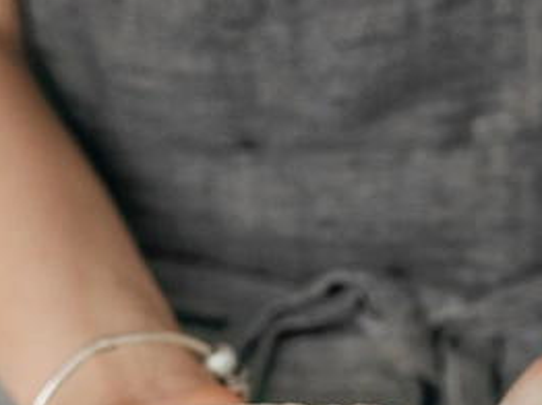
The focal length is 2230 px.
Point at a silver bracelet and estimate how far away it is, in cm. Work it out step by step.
Location: (199, 348)
Edges: (38, 391), (232, 348)
Apparent size = sqrt((232 - 38)**2 + (391 - 348)**2) = 199 px
True size ~ 6.9 cm
Distance = focal length * true size / apparent size = 2230 * 6.9 / 199 = 77.3 cm
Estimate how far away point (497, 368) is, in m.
0.835
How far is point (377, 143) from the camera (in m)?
0.840
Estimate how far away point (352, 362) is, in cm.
81.8
